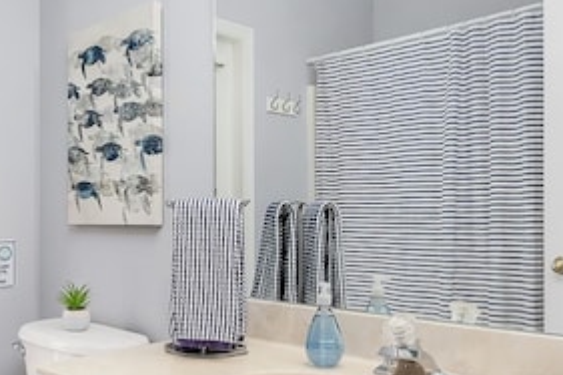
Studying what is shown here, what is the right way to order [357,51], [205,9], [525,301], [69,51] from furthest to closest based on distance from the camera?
[69,51] → [205,9] → [357,51] → [525,301]

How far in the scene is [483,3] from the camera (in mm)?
1301

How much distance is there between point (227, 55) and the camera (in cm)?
167

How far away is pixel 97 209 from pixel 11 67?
658 millimetres

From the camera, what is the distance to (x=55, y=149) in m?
2.14

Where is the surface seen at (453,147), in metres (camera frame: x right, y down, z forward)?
(0.33, -0.08, 1.32)

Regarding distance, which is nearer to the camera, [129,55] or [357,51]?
[357,51]

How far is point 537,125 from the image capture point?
1.21 metres

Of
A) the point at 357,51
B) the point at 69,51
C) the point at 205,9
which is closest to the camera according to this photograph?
the point at 357,51

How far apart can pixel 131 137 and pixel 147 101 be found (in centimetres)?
12

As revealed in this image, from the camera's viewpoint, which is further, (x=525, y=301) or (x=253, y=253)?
(x=253, y=253)

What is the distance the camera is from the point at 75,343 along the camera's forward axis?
1685 millimetres

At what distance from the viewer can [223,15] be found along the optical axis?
1.68m

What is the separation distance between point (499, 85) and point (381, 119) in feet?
0.82

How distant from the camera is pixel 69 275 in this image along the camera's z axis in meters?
2.07

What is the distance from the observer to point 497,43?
128cm

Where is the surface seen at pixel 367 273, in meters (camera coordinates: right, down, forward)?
(0.18, 0.19, 1.44)

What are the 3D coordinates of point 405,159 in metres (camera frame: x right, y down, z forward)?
(0.25, -0.06, 1.39)

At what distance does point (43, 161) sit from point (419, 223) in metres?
1.41

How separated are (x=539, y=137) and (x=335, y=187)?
44cm

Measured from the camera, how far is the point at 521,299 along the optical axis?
1.24 m

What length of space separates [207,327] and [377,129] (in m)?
0.58

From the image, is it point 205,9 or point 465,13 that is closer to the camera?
point 465,13
